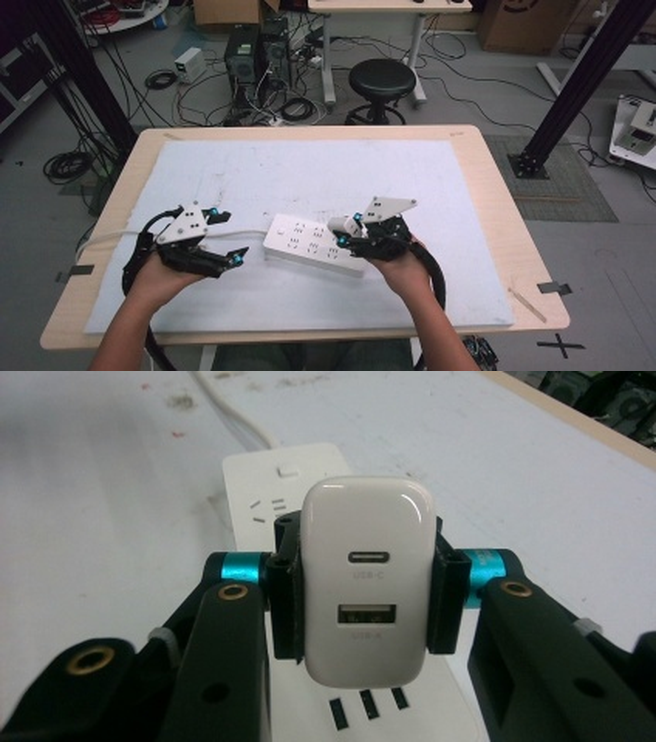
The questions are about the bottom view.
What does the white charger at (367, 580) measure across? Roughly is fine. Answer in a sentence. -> My estimate is 34 mm.
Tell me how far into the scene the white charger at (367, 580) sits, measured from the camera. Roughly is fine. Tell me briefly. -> Maybe 91 mm.
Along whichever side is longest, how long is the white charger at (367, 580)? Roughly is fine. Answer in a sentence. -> It measures roughly 60 mm.
